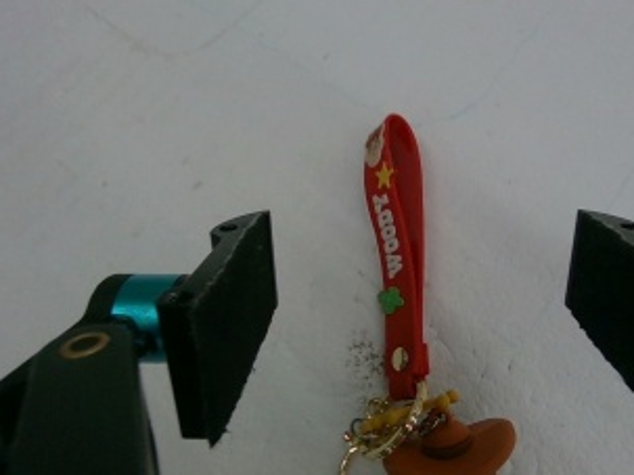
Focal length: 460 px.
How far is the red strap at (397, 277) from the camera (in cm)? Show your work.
Actual size ≈ 10.7 cm
Opposite edges: (390, 116), (403, 398)
Size in pixels = √((403 − 390)² + (398 − 116)²) = 282 px
Distance from the camera = focal length × actual size ÷ size in pixels = 460 × 10.7 ÷ 282 = 17.5 cm
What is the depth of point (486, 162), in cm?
19.6
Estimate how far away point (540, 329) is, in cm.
16.8
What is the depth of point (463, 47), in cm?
22.0
